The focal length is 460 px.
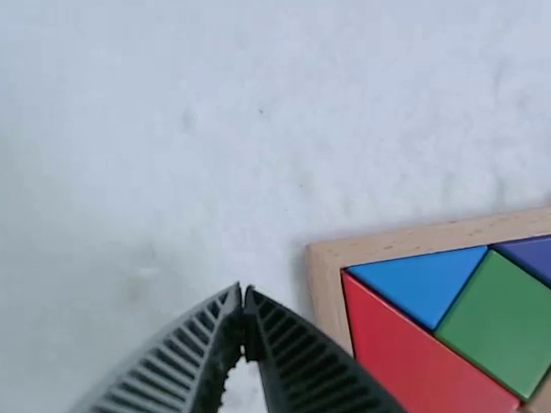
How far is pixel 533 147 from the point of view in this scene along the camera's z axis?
0.543 ft

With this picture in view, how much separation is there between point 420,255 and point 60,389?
5.09 inches

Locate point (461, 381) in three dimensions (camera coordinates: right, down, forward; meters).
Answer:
(0.058, 0.054, 0.143)

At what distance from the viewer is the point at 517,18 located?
0.176 m

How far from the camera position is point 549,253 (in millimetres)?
150

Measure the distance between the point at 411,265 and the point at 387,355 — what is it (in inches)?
1.18

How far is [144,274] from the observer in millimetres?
161

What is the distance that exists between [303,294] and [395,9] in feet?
0.372

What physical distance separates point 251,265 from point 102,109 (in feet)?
0.269

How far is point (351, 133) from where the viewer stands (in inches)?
6.66

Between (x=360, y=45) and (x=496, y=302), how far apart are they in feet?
0.339

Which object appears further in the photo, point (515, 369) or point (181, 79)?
point (181, 79)

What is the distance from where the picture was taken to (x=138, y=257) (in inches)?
6.38

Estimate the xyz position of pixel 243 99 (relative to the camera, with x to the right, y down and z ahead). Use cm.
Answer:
(-1.2, -4.0, 17.3)

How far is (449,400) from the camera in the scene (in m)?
0.142

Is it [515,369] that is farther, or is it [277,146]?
[277,146]

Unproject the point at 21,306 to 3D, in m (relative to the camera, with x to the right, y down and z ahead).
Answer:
(-0.089, 0.035, 0.160)

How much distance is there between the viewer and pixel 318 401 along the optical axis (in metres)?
0.085

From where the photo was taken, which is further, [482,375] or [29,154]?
[29,154]

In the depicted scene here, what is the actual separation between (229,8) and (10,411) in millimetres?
166

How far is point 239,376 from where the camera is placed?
0.500 feet
